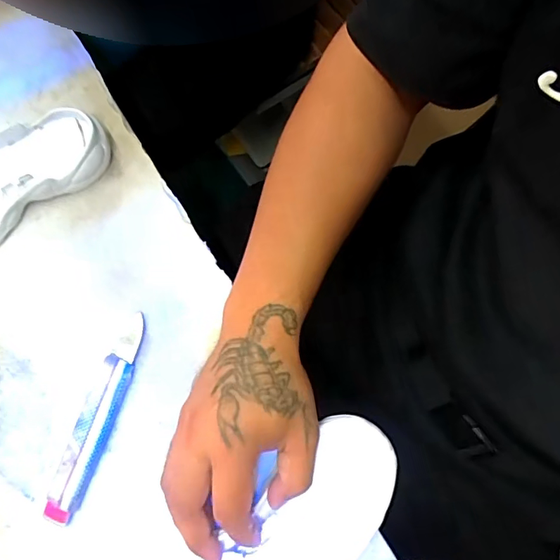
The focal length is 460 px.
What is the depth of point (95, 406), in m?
0.358
